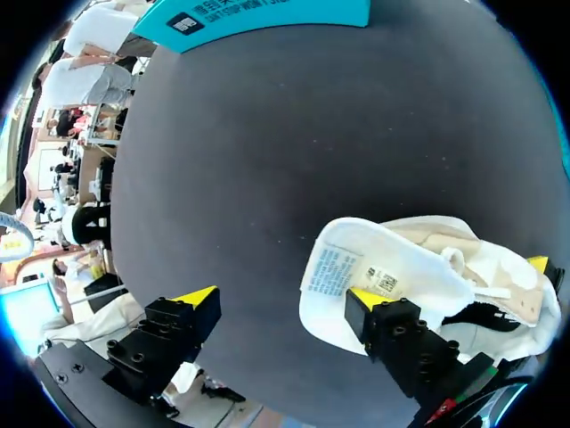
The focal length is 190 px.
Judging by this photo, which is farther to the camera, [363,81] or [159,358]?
[363,81]

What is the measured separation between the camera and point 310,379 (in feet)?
0.63

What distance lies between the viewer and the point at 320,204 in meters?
0.17

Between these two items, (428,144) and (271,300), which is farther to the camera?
(271,300)

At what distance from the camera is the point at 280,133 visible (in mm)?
175

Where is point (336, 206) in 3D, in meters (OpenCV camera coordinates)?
(0.047, -0.011, 0.162)

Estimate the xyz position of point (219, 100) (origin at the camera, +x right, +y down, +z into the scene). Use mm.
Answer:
(-83, -153, 201)

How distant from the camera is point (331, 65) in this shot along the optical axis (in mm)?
145

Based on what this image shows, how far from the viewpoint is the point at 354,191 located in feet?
0.51

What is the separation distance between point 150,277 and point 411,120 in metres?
0.49

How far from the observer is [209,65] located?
0.671 feet

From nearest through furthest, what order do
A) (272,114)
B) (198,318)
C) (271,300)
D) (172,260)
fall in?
(198,318) → (272,114) → (271,300) → (172,260)

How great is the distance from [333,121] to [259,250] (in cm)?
14.9

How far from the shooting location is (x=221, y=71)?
19.7 centimetres

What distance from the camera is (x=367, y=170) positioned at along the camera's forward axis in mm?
148

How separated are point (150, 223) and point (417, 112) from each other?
1.368 ft

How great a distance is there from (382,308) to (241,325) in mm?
210

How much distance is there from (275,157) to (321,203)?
64 millimetres

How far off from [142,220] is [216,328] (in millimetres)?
252

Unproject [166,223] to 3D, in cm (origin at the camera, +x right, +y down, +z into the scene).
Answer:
(-18.7, 0.8, 26.2)

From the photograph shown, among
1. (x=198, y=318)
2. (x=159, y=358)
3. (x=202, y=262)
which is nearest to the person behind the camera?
(x=159, y=358)

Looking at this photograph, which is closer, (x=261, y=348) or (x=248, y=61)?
(x=248, y=61)

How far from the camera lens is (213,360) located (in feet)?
0.88
